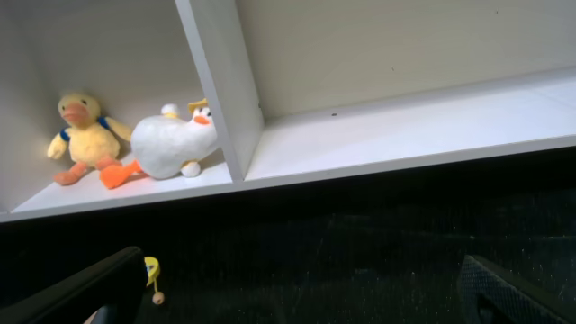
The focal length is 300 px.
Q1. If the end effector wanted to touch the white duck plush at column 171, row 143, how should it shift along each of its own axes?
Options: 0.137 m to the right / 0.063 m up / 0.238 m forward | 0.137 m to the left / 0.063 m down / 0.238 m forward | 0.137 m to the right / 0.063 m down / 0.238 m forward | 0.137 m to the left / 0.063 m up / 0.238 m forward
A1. 0.137 m to the left / 0.063 m down / 0.238 m forward

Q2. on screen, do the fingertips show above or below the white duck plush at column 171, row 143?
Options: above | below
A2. below

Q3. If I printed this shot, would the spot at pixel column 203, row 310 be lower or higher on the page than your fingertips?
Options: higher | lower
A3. lower

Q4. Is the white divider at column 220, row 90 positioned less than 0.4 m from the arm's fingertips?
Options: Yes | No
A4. Yes

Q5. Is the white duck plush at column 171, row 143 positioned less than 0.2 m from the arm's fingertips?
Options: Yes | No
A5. No

